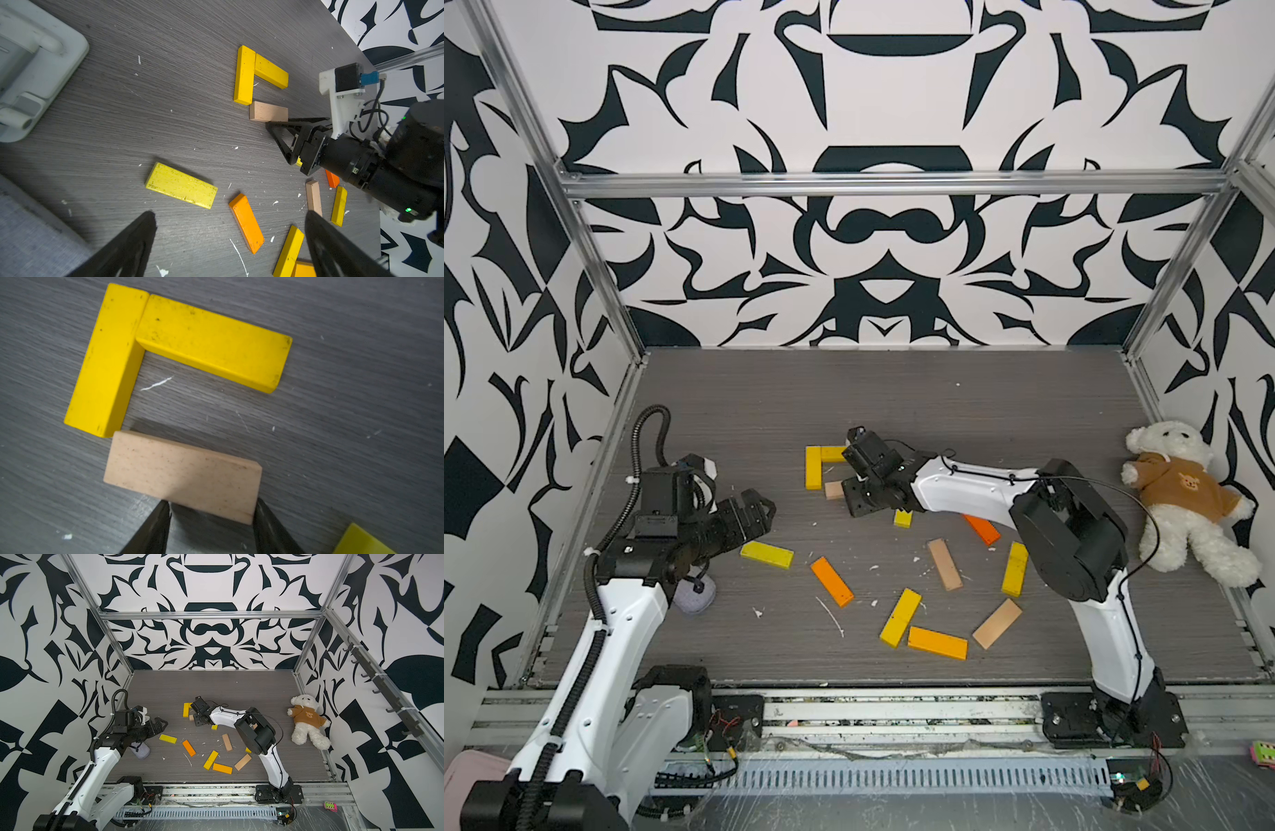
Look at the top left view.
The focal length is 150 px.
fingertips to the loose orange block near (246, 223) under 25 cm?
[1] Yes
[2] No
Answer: [1] Yes
